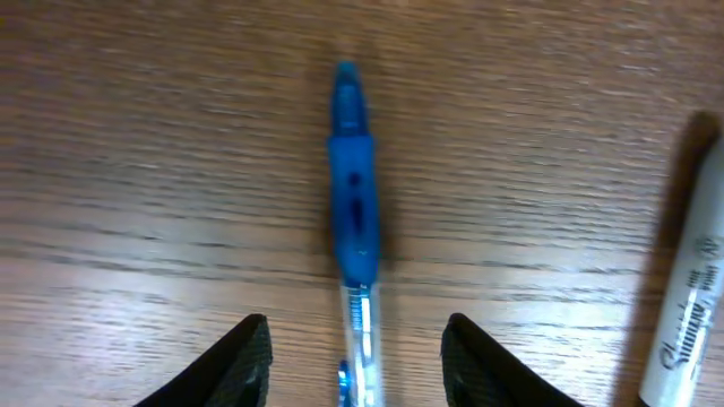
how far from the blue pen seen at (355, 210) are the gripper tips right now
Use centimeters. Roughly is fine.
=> 3
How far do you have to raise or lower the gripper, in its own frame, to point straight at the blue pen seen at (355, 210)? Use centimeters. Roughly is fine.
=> up: 3
